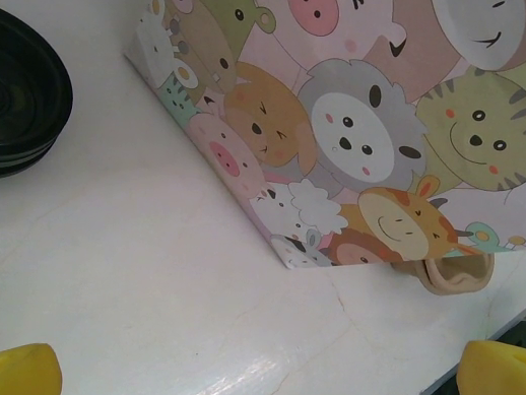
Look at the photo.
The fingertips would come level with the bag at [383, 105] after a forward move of 11.2 centimetres.
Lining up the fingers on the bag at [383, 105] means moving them 5.6 centimetres to the right and 3.9 centimetres up.
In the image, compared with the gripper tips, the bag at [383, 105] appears higher.
